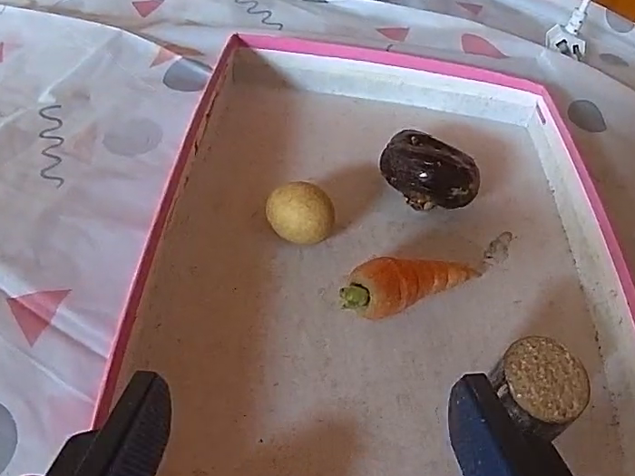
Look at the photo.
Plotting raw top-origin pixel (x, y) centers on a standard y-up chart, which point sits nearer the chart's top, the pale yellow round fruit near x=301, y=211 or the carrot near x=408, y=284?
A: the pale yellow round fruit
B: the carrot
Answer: B
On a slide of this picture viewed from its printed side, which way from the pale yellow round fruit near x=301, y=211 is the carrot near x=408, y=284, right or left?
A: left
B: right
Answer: B
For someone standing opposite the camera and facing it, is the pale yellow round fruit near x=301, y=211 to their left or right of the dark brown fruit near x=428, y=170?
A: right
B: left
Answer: A
